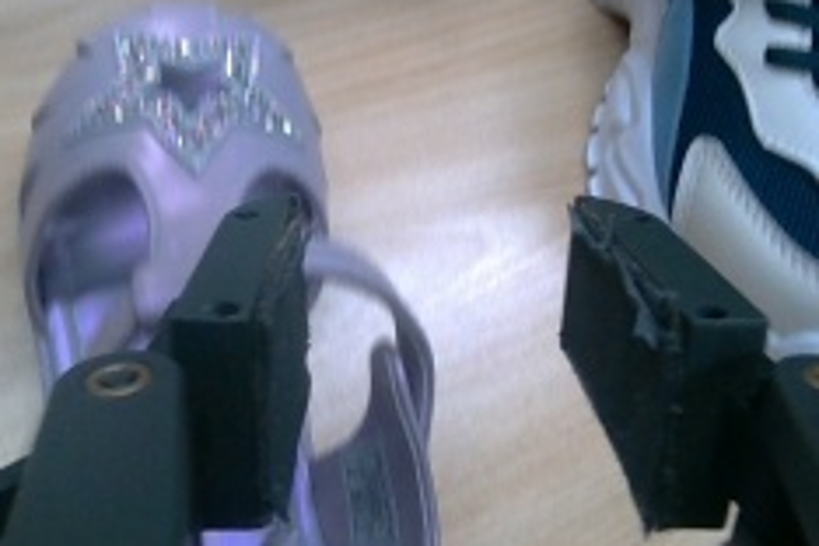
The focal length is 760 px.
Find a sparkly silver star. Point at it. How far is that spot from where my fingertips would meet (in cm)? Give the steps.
Where the fingertips would meet: at (421, 236), depth ≈ 10.8 cm
Sparkly silver star: at (183, 89), depth ≈ 15.6 cm
Ahead = object depth − fingertip depth = 15.6 − 10.8 = 4.8 cm
Right of the fingertips ≈ -4.7 cm
Down from the fingertips ≈ -3.3 cm
Straight-line distance = √(ahead² + right² + down²) = √(4.8² + (-4.7)² + (-3.3)²) = 7.5 cm
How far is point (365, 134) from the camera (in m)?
0.227
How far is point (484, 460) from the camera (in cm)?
18.8
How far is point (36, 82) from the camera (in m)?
0.210
